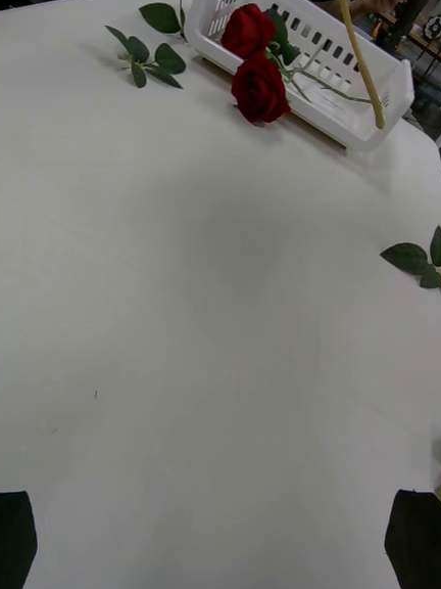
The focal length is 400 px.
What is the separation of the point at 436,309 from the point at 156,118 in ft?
1.398

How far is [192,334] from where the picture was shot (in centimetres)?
32.0

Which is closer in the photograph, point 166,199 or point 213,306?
point 213,306

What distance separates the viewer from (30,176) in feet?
1.156

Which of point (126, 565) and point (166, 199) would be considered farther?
point (166, 199)

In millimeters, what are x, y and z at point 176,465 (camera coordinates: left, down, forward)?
(28, 109, 252)

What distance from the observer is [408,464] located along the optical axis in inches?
13.10

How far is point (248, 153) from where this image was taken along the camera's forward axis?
548 millimetres

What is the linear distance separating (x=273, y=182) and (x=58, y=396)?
15.25 inches

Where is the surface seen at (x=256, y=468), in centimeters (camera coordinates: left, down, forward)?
(-2.5, 12.1, 27.4)

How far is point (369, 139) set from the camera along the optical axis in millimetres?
652

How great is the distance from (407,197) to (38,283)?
62.4cm

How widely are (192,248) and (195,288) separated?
49mm

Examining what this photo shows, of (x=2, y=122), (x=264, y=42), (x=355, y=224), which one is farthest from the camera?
(x=264, y=42)

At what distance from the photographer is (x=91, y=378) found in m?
0.263

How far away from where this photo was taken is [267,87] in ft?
1.913

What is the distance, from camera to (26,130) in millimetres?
388

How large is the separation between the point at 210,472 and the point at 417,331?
31.3 centimetres

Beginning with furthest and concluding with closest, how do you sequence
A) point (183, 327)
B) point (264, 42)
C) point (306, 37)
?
point (306, 37), point (264, 42), point (183, 327)

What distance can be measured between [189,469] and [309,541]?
0.305ft

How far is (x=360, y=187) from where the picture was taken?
63.3 cm

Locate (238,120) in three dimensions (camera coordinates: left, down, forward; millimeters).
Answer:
(-26, -258, 599)

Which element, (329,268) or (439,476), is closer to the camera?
(439,476)
